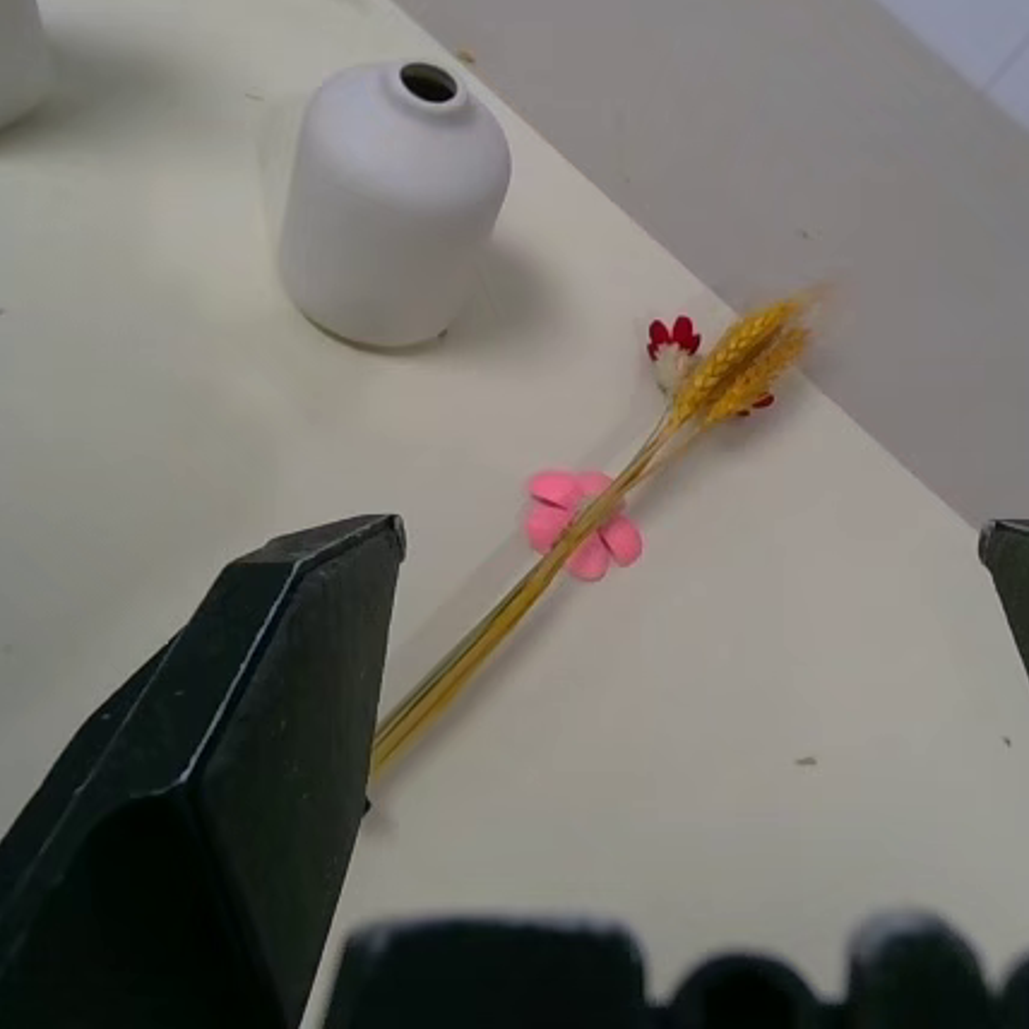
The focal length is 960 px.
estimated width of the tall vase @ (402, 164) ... 69 mm.
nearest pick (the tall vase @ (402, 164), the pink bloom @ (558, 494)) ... The tall vase.
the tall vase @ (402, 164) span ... 98 mm.
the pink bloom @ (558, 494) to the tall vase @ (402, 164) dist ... 127 mm.
